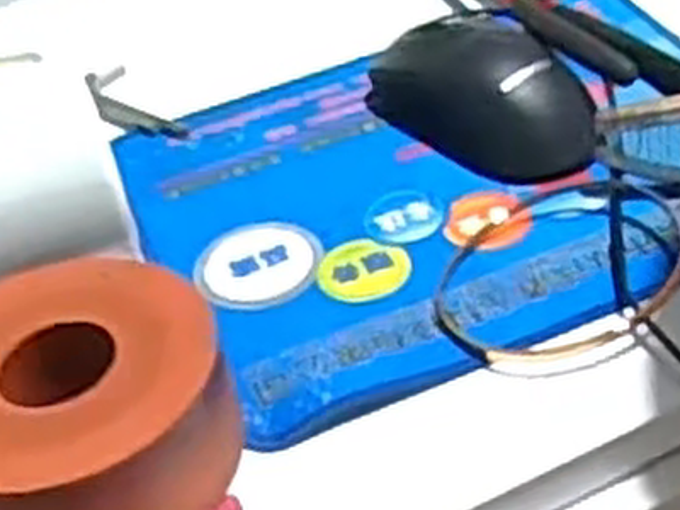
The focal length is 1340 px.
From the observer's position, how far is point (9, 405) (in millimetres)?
425

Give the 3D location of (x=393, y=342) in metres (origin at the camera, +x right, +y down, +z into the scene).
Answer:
(0.019, 0.031, 0.479)

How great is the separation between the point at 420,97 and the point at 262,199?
83 millimetres

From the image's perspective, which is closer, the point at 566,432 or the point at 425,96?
the point at 566,432

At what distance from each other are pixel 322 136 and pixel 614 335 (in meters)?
0.178

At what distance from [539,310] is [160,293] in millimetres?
136

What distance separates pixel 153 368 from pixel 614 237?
183 millimetres

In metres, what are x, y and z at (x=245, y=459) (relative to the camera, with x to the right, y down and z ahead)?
(-0.031, 0.068, 0.453)

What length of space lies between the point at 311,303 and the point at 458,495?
0.360 feet

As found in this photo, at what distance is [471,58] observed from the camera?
572mm

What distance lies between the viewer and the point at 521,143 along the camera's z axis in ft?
1.785

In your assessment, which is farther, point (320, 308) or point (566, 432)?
point (320, 308)

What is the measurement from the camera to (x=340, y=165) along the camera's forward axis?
572mm

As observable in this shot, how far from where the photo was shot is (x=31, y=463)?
405 millimetres

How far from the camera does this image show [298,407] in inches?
18.13

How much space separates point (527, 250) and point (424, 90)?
0.344 feet

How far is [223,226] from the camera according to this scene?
548 millimetres

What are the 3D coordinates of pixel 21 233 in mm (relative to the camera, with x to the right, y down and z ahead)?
(-108, -7, 471)

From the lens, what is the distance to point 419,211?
537 millimetres

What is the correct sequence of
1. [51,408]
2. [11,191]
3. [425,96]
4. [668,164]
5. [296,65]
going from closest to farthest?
[51,408]
[11,191]
[668,164]
[425,96]
[296,65]

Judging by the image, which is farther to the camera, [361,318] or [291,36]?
[291,36]

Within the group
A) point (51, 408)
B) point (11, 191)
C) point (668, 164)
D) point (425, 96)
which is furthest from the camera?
point (425, 96)

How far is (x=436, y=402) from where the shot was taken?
0.457 m
